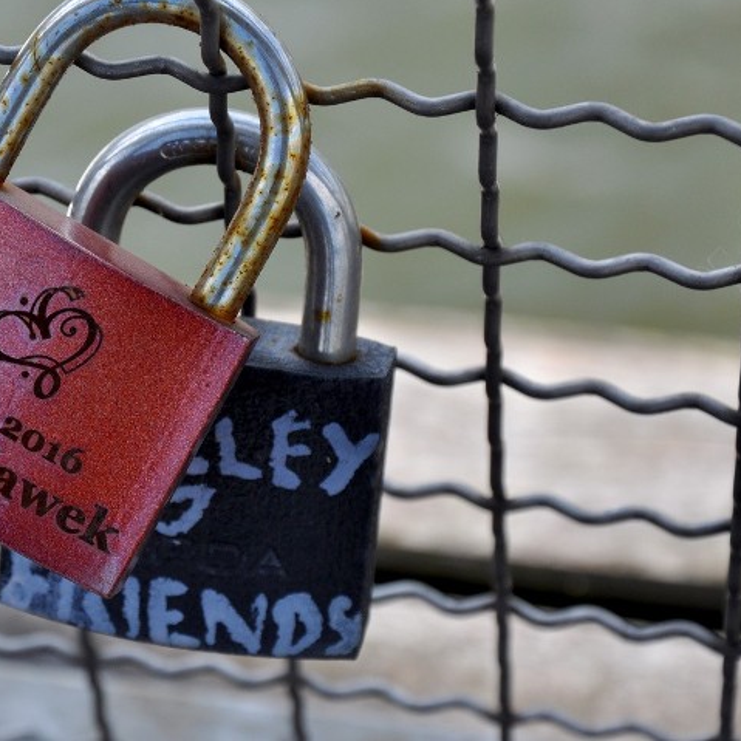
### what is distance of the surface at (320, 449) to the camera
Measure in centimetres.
About 34.7 cm.

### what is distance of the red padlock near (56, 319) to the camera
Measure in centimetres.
About 31.5 cm.

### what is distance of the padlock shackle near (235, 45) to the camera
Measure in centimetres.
About 31.8 cm.

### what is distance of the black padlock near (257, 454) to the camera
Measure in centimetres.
About 35.0 cm.

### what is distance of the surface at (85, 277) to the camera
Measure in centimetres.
About 31.3 cm.

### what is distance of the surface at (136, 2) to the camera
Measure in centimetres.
About 31.6 cm.

